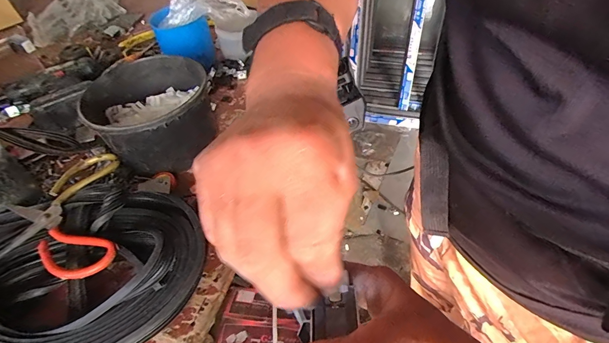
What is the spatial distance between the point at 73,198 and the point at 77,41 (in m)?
0.462

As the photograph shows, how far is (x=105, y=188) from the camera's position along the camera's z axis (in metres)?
0.454

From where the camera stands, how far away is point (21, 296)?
1.260 ft

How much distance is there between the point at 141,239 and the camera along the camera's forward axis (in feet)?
1.375

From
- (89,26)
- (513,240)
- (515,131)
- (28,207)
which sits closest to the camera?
(515,131)

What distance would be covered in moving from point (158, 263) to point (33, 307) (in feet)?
0.542

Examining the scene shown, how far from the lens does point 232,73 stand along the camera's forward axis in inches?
26.89

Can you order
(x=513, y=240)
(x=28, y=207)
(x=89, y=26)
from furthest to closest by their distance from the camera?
(x=89, y=26) > (x=28, y=207) > (x=513, y=240)

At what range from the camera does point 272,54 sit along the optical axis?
0.737 feet

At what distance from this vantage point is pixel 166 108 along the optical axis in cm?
53.5

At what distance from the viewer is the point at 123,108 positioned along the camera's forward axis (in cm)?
52.6

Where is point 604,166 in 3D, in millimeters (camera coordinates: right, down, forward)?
(165, -3, 185)

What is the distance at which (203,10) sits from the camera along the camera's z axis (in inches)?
24.85

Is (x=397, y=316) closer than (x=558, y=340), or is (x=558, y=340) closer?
(x=397, y=316)

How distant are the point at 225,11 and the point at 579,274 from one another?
664mm

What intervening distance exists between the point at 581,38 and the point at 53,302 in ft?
1.724

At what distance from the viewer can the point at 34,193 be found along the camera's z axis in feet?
1.535

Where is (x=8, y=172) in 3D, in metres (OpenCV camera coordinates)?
(-0.397, 0.001, 0.452)

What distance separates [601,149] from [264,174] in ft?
0.604

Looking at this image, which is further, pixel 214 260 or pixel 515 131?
pixel 214 260

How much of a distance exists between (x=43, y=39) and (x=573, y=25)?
3.008 ft

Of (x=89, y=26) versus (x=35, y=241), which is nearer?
(x=35, y=241)

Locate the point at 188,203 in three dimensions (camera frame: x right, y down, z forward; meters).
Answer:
(-0.161, 0.045, 0.467)
